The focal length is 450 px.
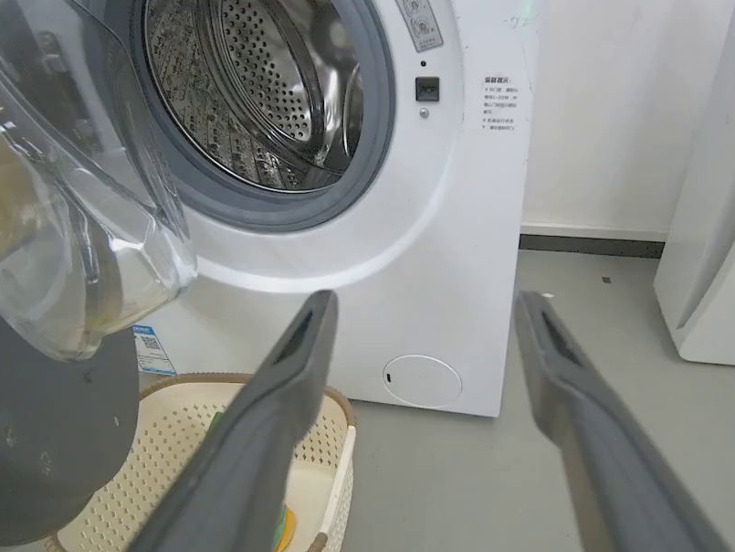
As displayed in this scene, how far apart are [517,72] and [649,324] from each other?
63.8 centimetres

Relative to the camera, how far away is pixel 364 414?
0.706 meters

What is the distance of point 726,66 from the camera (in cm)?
56.1

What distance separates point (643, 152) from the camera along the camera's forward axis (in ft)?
2.727

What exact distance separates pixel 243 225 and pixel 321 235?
0.336 feet

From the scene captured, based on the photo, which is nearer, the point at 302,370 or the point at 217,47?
the point at 302,370

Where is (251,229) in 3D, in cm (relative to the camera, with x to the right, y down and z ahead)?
(-14.2, -5.7, 57.8)

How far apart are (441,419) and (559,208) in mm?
551

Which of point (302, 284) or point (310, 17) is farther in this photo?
point (310, 17)

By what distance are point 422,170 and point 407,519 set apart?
1.417 ft

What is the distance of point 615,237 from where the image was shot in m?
0.945

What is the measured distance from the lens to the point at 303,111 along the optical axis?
0.855 metres

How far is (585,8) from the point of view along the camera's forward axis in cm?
73.4

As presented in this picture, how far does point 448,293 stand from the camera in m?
0.525

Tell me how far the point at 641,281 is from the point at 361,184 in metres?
0.717

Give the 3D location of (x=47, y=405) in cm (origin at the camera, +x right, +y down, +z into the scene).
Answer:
(-14.9, 6.1, 22.3)

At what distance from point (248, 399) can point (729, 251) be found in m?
0.728

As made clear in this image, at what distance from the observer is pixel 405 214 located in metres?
0.499

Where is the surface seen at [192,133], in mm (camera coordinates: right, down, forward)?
(-235, -193, 637)

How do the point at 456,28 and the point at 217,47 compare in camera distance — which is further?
the point at 217,47

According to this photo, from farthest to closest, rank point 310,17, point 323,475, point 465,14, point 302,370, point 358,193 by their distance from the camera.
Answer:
point 310,17 → point 323,475 → point 358,193 → point 465,14 → point 302,370

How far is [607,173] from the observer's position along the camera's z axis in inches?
34.46

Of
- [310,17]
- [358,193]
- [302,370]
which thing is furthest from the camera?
[310,17]
